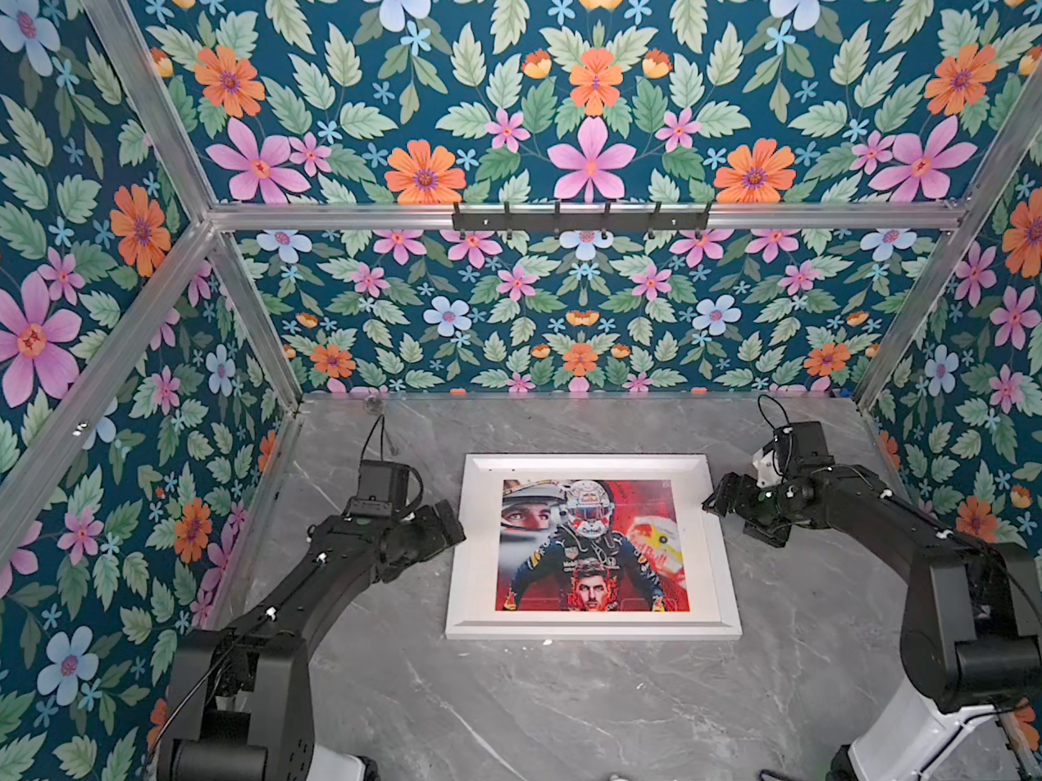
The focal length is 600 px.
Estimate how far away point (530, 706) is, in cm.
84.7
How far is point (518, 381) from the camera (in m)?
1.24
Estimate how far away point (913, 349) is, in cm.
111.4
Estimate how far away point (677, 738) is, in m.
0.82
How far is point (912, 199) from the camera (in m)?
0.94
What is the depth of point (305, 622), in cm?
50.3
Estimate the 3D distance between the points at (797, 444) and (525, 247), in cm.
54.6
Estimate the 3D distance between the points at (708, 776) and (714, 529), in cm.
37.6
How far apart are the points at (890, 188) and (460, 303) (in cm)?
72.3
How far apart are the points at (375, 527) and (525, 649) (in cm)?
35.9
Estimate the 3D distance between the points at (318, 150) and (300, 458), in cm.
53.7
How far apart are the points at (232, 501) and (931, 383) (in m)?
1.26
